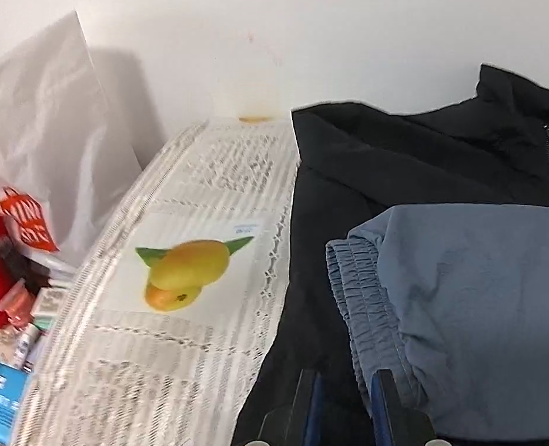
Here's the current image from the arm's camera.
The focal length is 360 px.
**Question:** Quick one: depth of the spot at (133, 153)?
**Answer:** About 43.1 cm.

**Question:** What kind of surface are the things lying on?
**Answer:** They are lying on a surface with a whitish, textured cover that has a yellow fruit print.

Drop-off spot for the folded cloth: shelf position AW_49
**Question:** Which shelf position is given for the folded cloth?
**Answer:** The folded cloth should go to shelf position AW_49.

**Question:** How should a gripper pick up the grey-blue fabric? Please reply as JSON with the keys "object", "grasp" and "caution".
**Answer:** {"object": "grey-blue fabric", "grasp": "pinch a fold near the ribbed edge and lift slowly", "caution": "avoid catching the black cloth underneath"}

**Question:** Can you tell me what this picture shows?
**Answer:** A piece of grey-blue fabric with a ribbed edge lies on black cloth over a fruit-printed cover, with a white plastic bag and some colourful items off to the left.

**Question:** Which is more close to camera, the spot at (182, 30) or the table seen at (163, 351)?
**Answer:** The table seen at (163, 351).

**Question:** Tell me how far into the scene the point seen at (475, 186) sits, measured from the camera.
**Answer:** About 24.0 cm.

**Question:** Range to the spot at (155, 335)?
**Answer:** About 19.5 cm.

